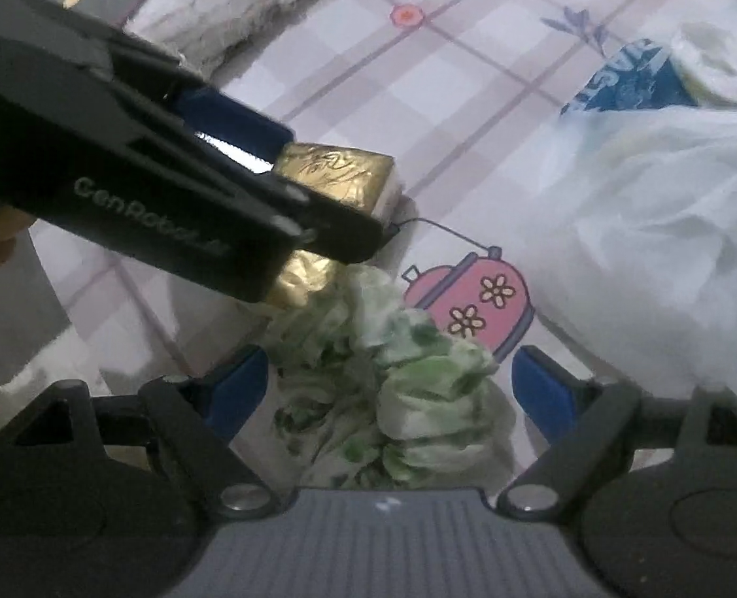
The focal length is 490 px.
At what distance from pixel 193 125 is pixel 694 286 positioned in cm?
18.7

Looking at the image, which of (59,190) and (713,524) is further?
(59,190)

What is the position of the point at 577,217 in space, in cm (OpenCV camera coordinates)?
(7.4, -2.8, 16.0)

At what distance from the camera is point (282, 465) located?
0.174 meters

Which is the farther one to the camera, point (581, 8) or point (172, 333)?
point (581, 8)

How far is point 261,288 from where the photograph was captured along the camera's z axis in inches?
4.15

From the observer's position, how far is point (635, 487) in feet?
0.184

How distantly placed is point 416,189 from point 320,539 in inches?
7.36

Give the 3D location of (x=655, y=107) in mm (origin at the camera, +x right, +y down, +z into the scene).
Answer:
(128, -83, 178)

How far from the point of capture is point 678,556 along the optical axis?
44 millimetres

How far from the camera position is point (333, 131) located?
23.5 cm

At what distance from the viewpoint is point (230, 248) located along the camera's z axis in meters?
0.097

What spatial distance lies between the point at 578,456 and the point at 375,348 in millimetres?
72

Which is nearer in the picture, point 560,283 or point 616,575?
point 616,575

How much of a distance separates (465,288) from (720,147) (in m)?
0.114

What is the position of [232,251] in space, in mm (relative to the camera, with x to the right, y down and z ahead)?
(-28, -9, 98)

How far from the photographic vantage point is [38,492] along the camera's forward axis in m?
0.052

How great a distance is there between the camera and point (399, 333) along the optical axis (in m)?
0.132

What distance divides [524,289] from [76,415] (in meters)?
0.169

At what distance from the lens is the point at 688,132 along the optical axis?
0.136 m

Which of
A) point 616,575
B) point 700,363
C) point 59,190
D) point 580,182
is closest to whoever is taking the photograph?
point 616,575

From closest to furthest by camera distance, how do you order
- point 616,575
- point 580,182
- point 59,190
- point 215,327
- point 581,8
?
point 616,575
point 59,190
point 580,182
point 215,327
point 581,8

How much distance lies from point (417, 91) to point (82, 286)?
0.679ft
